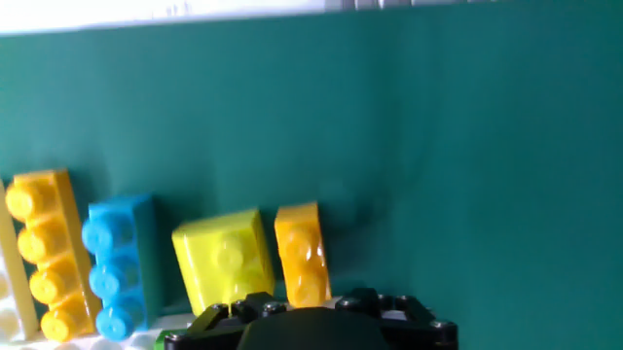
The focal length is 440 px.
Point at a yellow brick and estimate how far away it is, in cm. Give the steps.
Location: (224, 258)
Edges: (181, 272), (267, 249)
Size in pixels = √((267 - 181)² + (272 - 249)²) = 89 px
Real size ≈ 6.4 cm
Distance = focal length × real size / size in pixels = 440 × 6.4 / 89 = 31.6 cm
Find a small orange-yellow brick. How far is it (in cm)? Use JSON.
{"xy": [299, 254], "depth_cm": 29.5}
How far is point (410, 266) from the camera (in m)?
0.356
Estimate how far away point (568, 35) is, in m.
0.318
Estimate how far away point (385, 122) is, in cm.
33.2
